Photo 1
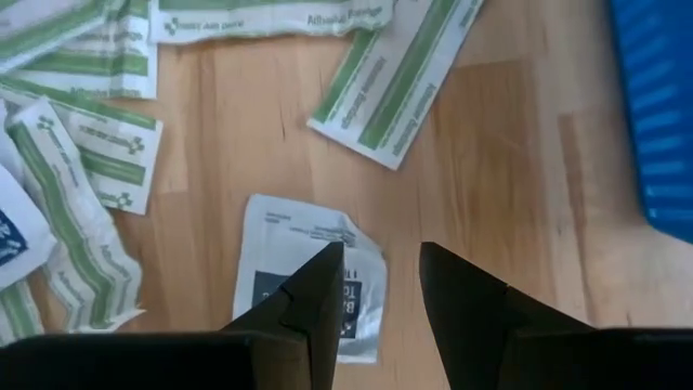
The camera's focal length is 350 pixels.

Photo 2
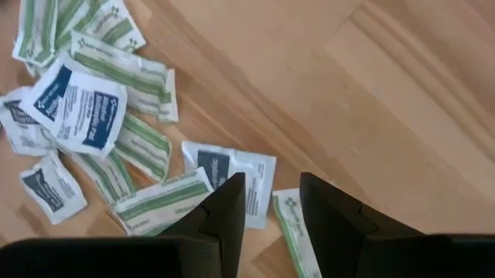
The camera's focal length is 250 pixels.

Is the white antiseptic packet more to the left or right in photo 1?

Left

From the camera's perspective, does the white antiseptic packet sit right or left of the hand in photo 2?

Left

